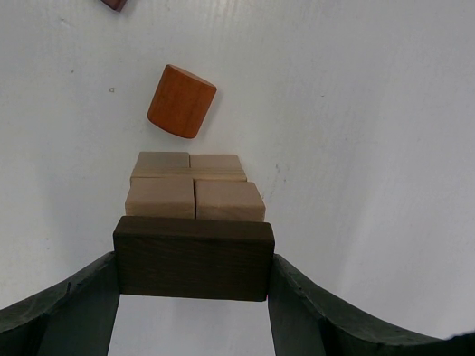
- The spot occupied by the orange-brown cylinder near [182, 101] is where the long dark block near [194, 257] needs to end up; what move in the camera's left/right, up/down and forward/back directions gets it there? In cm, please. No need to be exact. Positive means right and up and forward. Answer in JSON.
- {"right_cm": -1, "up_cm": 7, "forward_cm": 4}
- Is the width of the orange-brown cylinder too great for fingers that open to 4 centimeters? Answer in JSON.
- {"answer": false}
